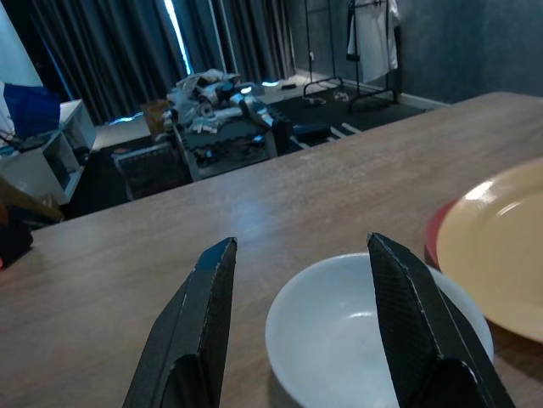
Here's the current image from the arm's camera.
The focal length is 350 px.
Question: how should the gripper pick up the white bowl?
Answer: Pinch the rim gently, keep it level.

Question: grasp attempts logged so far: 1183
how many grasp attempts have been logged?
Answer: 1183 grasp attempts

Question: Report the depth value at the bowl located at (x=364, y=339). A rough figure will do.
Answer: About 27 centimetres

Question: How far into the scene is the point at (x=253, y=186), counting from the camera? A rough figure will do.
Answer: About 56 centimetres

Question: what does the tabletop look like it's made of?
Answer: It looks like wood or a wood-effect laminate.

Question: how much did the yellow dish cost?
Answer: Can't tell price from a photo.

